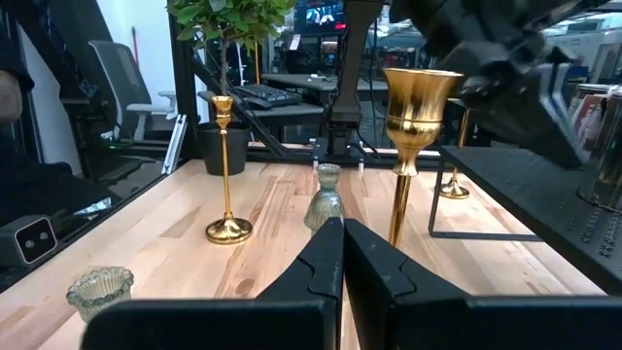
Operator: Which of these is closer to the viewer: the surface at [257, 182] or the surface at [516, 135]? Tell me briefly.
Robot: the surface at [516, 135]
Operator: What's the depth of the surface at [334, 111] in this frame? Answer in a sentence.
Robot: Its depth is about 69.3 cm.
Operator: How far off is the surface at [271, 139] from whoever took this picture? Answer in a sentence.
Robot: I'd say 78.4 cm.
